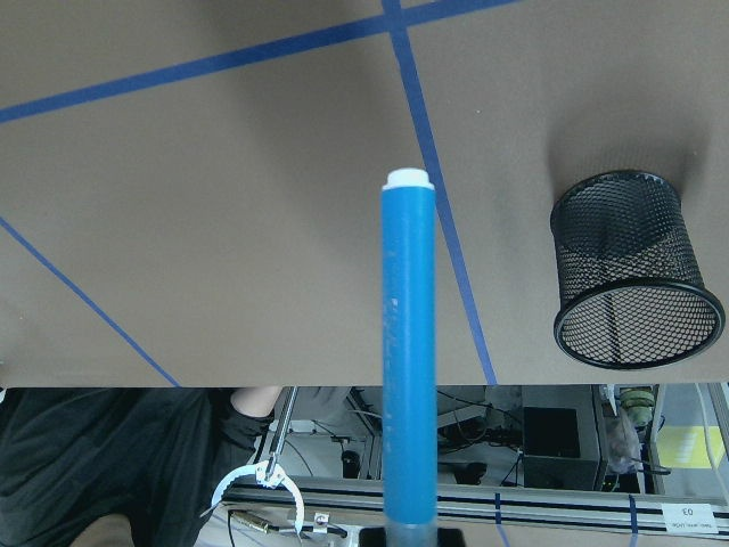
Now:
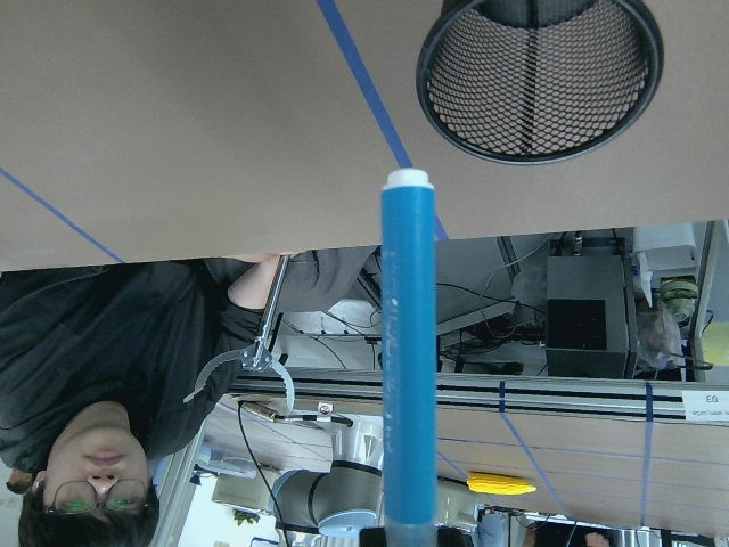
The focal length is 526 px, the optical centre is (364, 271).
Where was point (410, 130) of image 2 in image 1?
[487, 310]
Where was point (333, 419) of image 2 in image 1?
[328, 530]
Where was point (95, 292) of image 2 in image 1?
[113, 402]
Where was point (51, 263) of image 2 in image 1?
[101, 382]
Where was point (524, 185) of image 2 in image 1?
hidden
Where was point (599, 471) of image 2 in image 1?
out of view
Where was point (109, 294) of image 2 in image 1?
[127, 404]
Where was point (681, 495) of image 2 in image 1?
out of view
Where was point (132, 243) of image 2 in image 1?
[197, 371]
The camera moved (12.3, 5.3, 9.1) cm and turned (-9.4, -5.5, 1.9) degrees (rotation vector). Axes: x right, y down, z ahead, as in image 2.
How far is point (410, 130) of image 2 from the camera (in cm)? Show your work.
Same point in image 1: (487, 310)
Lens distortion: small
Without the rotation = (487, 310) rotated by (9.4, 5.5, -1.9) degrees = (542, 218)
Shift in x = 542 − 410 = 132 px
Pixels from centre = 542 − 364 = 178 px
Depth = (focal length × move right − pixels from centre × move ahead) ÷ shift = (526 × 12.3 − 178 × 9.1) ÷ 132 = (6469.8 − 1619.8) ÷ 132 = 4850 ÷ 132 = 36.7 cm
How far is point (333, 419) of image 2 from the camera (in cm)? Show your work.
Same point in image 1: (328, 530)
Lens distortion: small
Without the rotation = (328, 530) rotated by (9.4, 5.5, -1.9) degrees = (386, 430)
Shift in x = 386 − 333 = 53 px
Pixels from centre = 386 − 364 = 22 px
Depth = (focal length × move right − pixels from centre × move ahead) ÷ shift = (526 × 12.3 − 22 × 9.1) ÷ 53 = (6469.8 − 200.2) ÷ 53 = 6269.6 ÷ 53 = 118.3 cm
